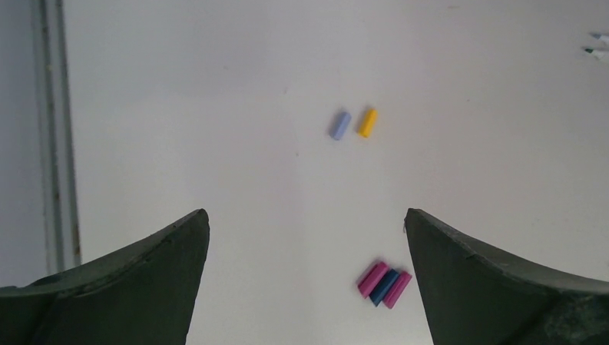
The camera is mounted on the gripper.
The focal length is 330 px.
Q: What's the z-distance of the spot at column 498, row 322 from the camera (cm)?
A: around 7.5 centimeters
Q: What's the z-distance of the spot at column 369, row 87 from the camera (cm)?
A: around 37.3 centimeters
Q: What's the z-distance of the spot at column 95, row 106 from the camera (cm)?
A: around 36.9 centimeters
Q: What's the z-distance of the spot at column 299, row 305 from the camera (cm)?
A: around 34.4 centimeters
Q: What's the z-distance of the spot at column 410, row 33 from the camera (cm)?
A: around 38.1 centimeters
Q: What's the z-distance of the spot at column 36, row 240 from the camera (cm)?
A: around 37.1 centimeters
